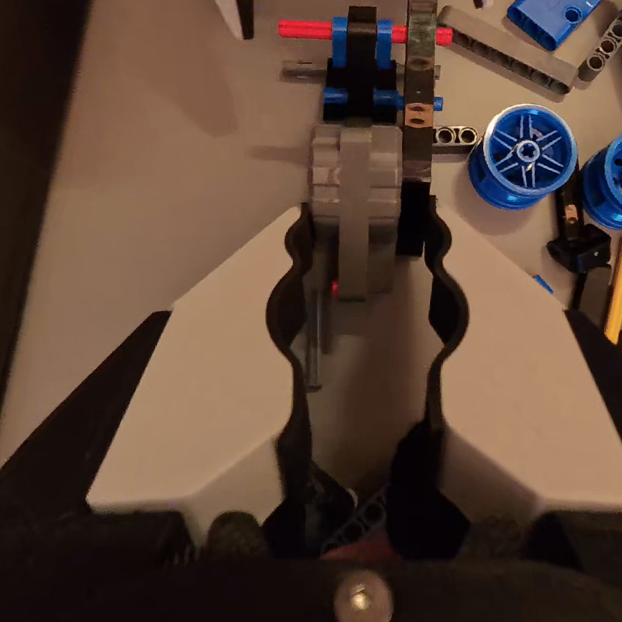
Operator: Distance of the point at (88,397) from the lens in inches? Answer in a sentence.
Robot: The point at (88,397) has a depth from the camera of 3.2 inches.
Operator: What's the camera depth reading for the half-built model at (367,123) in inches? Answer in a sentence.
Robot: Seen from the camera, the half-built model at (367,123) lies at a depth of 5.0 inches.
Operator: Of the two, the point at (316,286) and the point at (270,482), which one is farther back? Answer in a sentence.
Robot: Depth comparison of the point at (316,286) and the point at (270,482): the farther is the point at (316,286).
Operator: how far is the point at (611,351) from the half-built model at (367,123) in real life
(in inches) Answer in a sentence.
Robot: The point at (611,351) lies at a distance from the half-built model at (367,123) of about 3.2 inches.
